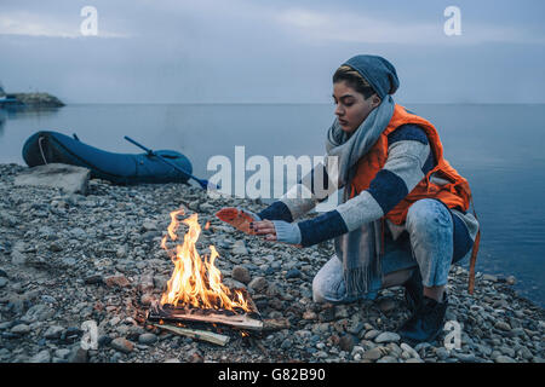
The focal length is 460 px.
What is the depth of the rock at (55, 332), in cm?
301.6
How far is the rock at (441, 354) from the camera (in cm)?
301.8
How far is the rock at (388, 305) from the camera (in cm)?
360.7
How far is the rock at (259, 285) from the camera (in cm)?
386.3
